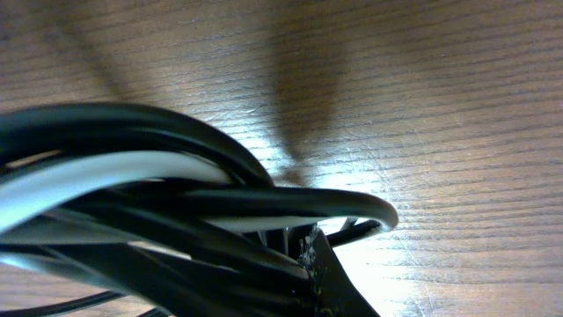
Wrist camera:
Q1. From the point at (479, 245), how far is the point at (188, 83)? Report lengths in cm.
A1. approximately 15.6 centimetres

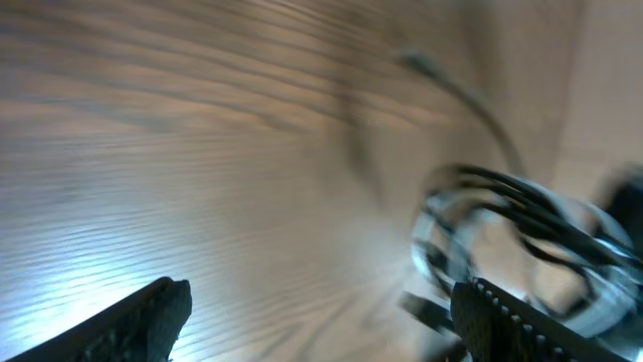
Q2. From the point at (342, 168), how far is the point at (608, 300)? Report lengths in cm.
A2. approximately 20.9 centimetres

